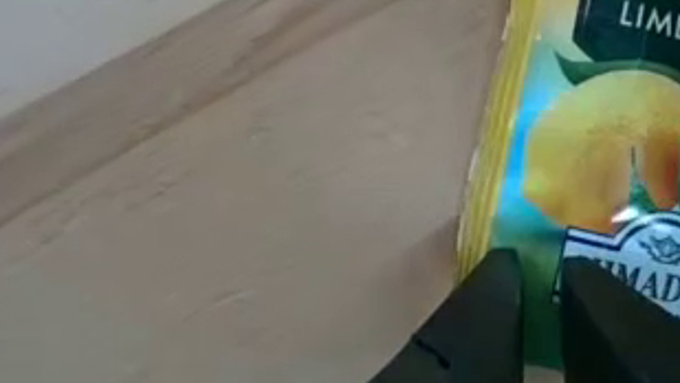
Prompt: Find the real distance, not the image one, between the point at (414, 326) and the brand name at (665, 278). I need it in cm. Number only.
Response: 3.9

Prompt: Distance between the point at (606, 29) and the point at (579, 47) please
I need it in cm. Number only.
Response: 0.5

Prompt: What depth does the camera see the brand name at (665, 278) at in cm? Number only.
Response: 10.1

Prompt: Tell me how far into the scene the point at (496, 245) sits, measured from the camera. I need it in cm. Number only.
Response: 9.8

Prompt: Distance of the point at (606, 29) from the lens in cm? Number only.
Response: 9.9

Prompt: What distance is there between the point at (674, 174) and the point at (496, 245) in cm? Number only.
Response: 3.0

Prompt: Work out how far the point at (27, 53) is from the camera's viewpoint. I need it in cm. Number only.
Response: 9.2

